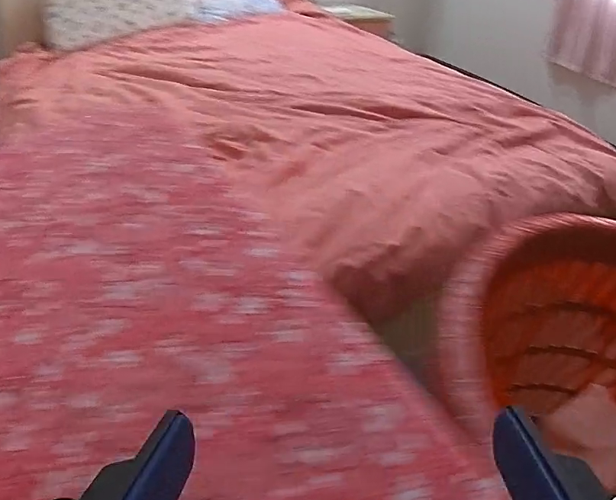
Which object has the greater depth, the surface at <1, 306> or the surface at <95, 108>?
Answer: The surface at <95, 108>
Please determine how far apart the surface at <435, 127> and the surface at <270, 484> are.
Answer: Around 38.2 inches
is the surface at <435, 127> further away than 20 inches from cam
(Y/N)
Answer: Y
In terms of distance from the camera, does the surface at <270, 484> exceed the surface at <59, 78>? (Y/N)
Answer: N
